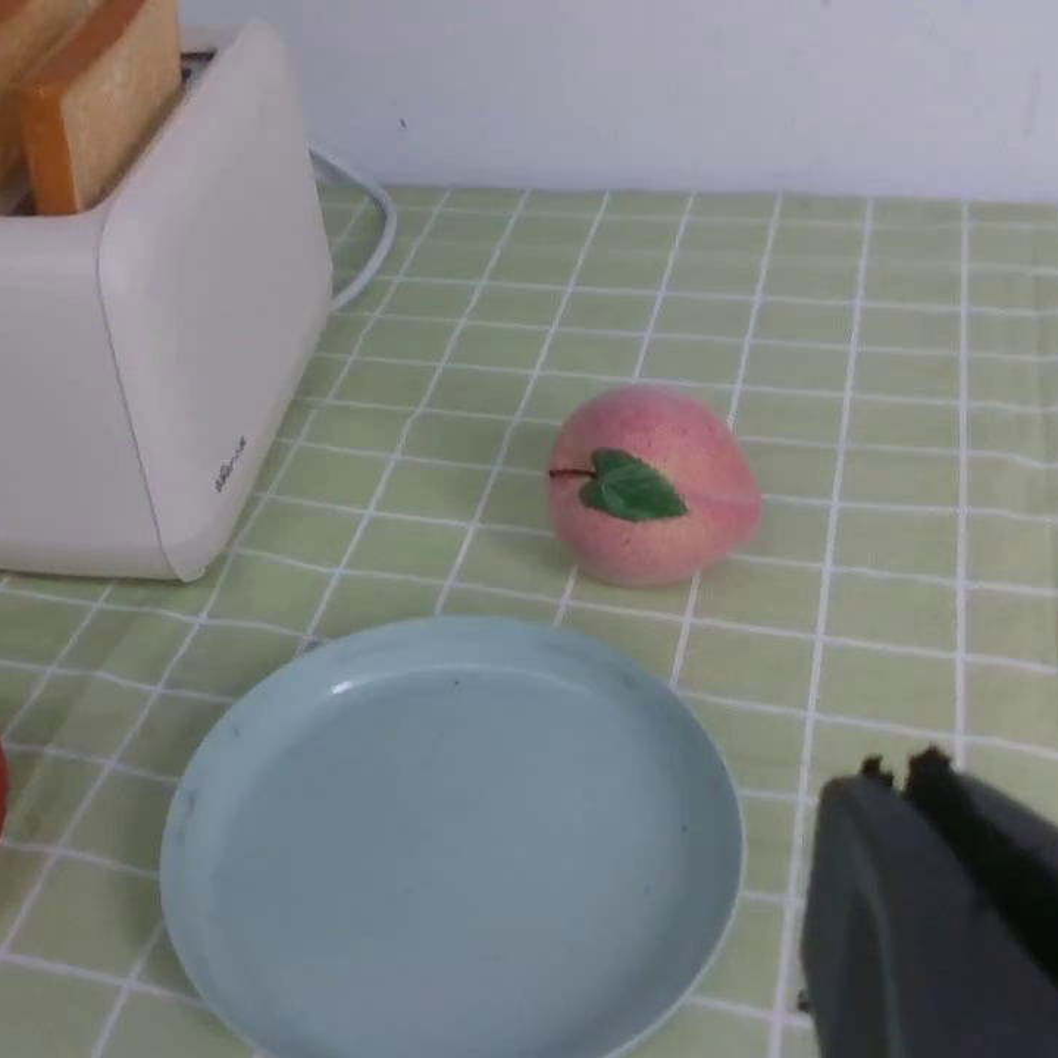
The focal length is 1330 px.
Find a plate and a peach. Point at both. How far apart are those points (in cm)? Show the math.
Plate: at (450, 847), depth ≈ 44.4 cm
Peach: at (653, 494), depth ≈ 47.9 cm
Offset across the image ≈ 14.1 cm
Depth offset = 47.9 − 44.4 = 3.5 cm
Straight-line distance = √(offset across the image² + depth offset²) = √(14.1² + 3.5²) = 14.5 cm
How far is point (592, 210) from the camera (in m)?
0.775
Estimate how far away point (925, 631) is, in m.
0.493
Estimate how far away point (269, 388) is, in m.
0.588
